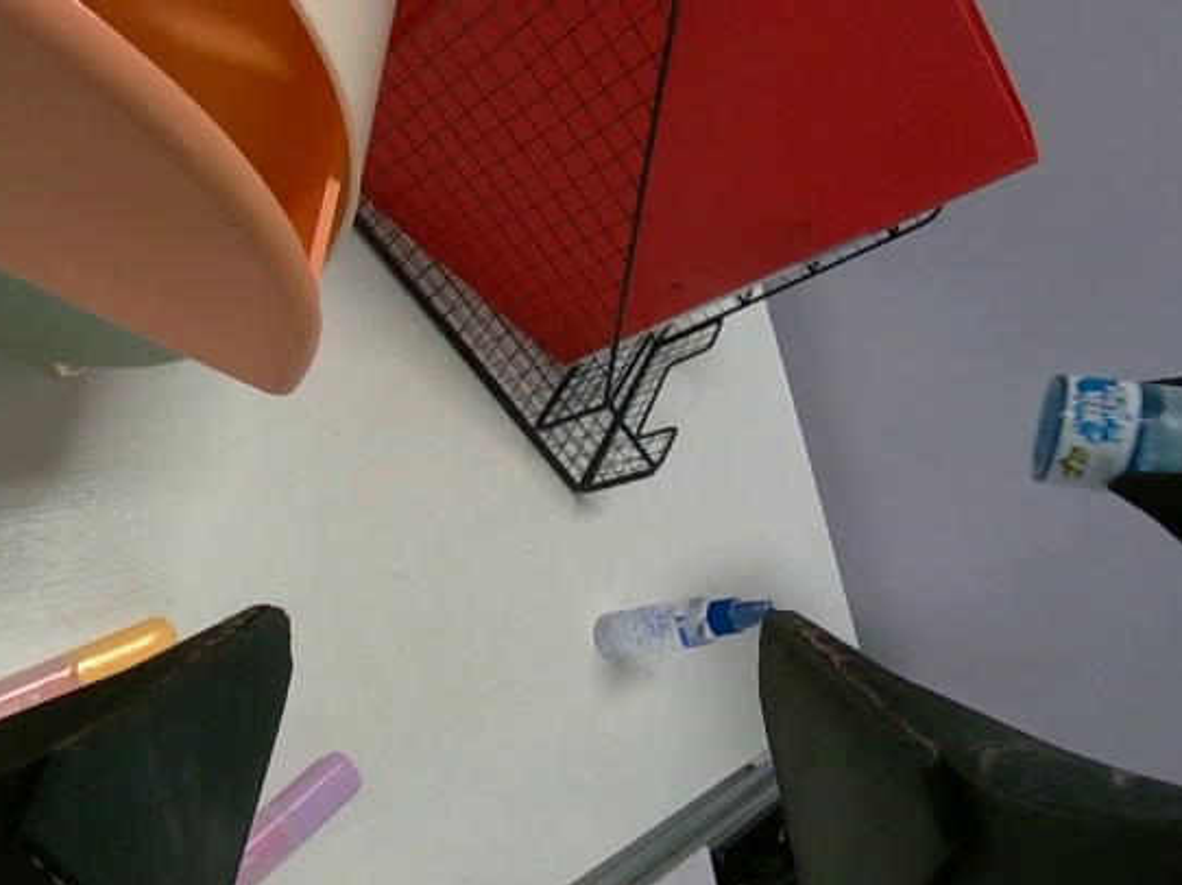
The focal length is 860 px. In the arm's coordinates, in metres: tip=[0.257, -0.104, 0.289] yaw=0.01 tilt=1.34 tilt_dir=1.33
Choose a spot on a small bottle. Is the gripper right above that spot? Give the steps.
Small bottle: pixel (674, 626)
Where the gripper would land: (18, 742)
Error right in the image ~ 0.339 m
Error up in the image ~ 0.097 m
Image right, in the arm's axes = (cos(yaw), sin(yaw)) = (cos(0.01), sin(0.01)) = (1.000, 0.010)
Image up, in the arm's axes = (-sin(yaw), cos(yaw)) = (-0.010, 1.000)
Move = error right * image right + error up * image up = 0.339 * (1.000, 0.010) + 0.097 * (-0.010, 1.000) = (0.338, 0.100) m
Target = tip + move = (0.257, -0.104) + (0.338, 0.100) = (0.595, -0.004) m
Distance to move = sqrt(0.338**2 + 0.100**2) = 0.352 m
Lined up (within 0.02 m)? 0.352 >= 0.02, so no
